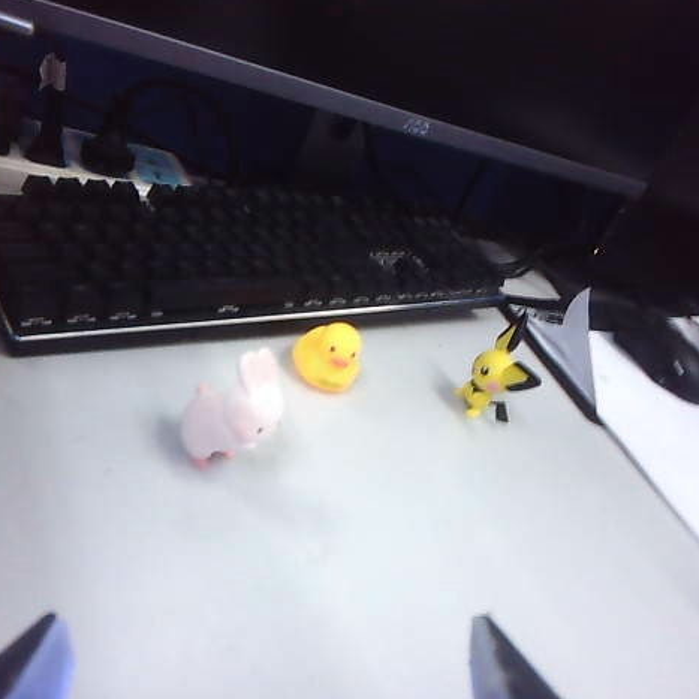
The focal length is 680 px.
Question: Compared with the jaws, is the figurine near (220, 422) on the left or the right?
Answer: left

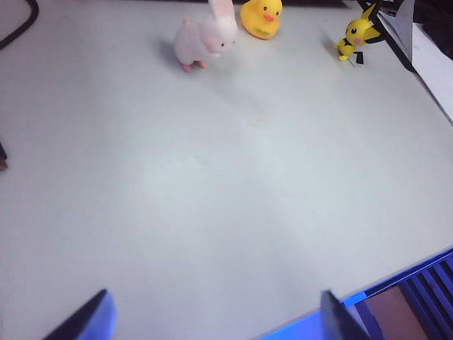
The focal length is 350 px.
Question: Compared with the jaws, is the figurine near (260, 13) on the left or the right?
Answer: right

